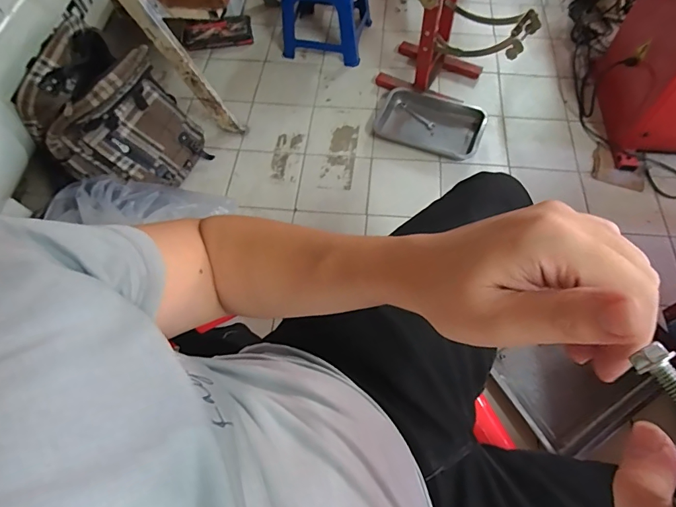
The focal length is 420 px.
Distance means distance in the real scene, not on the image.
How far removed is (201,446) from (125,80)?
92.2 cm

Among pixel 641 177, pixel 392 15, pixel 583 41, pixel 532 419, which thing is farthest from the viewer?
pixel 392 15

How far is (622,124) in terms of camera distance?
42.82 inches

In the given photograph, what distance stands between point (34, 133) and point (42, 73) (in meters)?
0.135

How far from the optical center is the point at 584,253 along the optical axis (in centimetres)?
15.7

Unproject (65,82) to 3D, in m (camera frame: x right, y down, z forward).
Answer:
(-0.557, -0.351, 0.884)

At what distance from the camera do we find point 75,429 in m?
0.182

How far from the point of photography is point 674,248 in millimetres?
1007

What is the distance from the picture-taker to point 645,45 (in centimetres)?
98.9

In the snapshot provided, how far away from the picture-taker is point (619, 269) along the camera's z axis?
6.01 inches

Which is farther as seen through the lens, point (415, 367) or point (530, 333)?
point (415, 367)

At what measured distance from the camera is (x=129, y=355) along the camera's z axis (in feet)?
0.726

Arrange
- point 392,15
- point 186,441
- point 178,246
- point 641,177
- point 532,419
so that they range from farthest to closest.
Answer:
point 392,15 > point 641,177 > point 532,419 > point 178,246 > point 186,441

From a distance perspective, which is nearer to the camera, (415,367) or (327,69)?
(415,367)

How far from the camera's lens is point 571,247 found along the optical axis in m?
0.159

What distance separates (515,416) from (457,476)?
1.892ft

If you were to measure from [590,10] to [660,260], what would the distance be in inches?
36.95

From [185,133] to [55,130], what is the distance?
0.314 meters

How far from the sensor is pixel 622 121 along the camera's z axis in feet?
3.551

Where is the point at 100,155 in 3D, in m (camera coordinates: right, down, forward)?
(-0.549, -0.229, 1.005)

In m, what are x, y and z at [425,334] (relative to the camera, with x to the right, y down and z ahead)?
(0.090, 0.081, 0.426)

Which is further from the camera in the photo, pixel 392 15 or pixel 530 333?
pixel 392 15

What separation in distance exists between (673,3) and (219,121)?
1.173 meters
